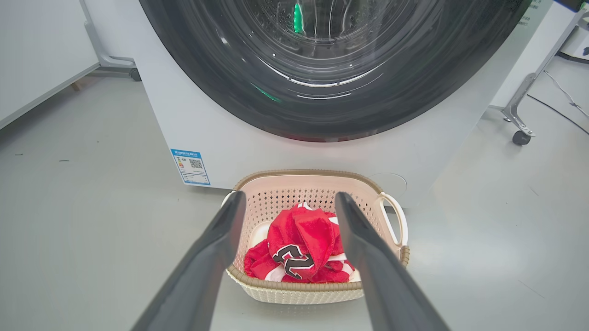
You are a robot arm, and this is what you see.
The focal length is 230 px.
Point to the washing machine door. (331,119)
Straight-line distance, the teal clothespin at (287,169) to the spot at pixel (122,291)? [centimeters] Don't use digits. Not visible
